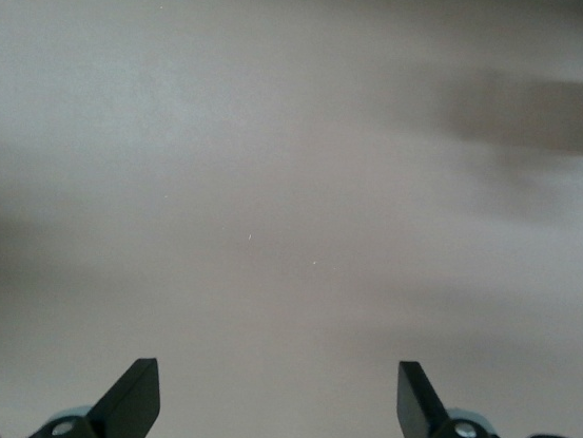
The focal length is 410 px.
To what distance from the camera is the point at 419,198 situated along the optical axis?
1.850ft

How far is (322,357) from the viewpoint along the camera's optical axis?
592 millimetres

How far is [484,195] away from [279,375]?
391 mm

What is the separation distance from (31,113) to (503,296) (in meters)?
0.718

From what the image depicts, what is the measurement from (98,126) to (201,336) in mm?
333

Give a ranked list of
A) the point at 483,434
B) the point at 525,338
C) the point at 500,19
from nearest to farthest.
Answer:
1. the point at 483,434
2. the point at 500,19
3. the point at 525,338

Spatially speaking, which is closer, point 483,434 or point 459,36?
point 483,434

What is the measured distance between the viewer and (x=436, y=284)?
573mm

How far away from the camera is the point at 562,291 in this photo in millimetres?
562

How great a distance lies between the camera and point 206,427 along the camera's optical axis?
0.614 m

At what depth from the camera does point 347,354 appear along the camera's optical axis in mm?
589

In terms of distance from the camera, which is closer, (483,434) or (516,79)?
(483,434)

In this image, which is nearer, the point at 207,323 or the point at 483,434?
the point at 483,434

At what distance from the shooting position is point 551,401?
576 mm

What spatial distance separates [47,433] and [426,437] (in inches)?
4.05

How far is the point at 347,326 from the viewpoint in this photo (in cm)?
58.6

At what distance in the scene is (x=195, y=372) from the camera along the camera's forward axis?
60.6 centimetres

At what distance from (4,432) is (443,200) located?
2.432 ft

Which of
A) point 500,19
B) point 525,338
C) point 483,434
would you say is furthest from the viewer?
point 525,338

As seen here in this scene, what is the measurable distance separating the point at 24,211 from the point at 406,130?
21.87 inches

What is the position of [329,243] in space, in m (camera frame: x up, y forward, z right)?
(-0.034, 0.577, 0.054)

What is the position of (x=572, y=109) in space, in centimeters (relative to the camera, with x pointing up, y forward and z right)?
(15.1, 54.0, 38.6)

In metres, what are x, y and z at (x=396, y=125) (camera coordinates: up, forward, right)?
(0.129, 0.557, 0.145)
